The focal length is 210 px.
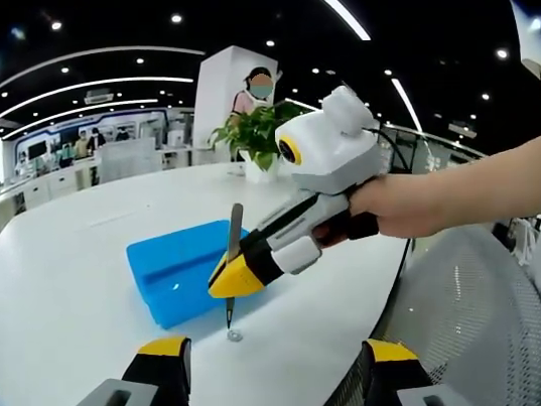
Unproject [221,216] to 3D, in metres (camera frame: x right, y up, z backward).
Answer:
(-0.117, -0.029, -0.494)

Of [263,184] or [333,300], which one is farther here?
[263,184]

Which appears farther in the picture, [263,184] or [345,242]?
[263,184]

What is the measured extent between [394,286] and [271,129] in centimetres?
61.1

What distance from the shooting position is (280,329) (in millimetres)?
199

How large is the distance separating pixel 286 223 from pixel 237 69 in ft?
10.760

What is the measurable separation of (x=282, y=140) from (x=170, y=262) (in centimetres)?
23.4

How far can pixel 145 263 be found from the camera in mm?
250

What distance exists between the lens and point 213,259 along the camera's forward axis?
31.6 centimetres

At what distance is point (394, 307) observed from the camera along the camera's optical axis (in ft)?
0.753

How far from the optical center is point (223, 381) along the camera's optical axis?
0.434ft

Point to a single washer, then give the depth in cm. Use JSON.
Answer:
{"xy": [234, 334], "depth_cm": 18.7}

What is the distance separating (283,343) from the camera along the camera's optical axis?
0.181 metres

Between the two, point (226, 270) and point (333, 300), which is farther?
point (333, 300)

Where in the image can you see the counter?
[66, 279]

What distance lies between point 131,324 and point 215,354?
107 mm

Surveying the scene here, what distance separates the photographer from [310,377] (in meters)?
0.141

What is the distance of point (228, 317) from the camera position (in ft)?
0.593

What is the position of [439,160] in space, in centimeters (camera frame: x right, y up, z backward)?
(390.5, 119.6, -376.8)
